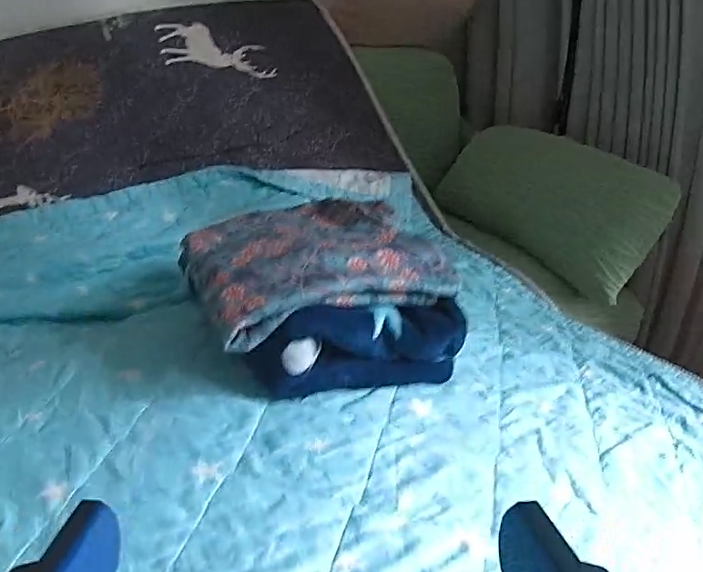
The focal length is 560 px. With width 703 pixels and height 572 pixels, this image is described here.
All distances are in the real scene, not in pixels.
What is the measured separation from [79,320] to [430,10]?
1141 millimetres

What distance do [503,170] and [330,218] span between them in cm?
77.8

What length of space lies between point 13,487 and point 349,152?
0.929 metres

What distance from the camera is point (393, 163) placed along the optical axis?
45.67 inches

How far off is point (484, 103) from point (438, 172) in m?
0.296

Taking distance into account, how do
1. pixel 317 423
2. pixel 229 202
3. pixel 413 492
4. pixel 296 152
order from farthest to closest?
pixel 296 152
pixel 229 202
pixel 317 423
pixel 413 492

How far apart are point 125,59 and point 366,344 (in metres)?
0.925

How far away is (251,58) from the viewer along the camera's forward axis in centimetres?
114.7

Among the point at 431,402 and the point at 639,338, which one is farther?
the point at 639,338

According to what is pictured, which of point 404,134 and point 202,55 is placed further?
point 404,134

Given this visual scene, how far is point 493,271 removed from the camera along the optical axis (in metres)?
0.875

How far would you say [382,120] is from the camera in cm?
119.9

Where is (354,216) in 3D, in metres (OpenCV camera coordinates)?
(0.003, -0.067, 0.536)

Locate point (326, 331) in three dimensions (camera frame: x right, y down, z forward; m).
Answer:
(-0.019, 0.034, 0.430)

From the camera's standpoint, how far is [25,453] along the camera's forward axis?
0.360 meters

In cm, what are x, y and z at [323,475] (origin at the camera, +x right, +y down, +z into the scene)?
(-1.9, 13.1, 37.3)

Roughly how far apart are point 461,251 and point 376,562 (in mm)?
700

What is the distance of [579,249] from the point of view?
0.968m

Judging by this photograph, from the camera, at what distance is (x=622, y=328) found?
0.955 meters

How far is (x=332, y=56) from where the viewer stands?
48.51 inches

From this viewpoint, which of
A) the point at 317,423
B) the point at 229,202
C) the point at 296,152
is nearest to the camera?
the point at 317,423

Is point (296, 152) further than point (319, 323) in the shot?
Yes

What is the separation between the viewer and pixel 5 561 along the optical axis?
0.880ft
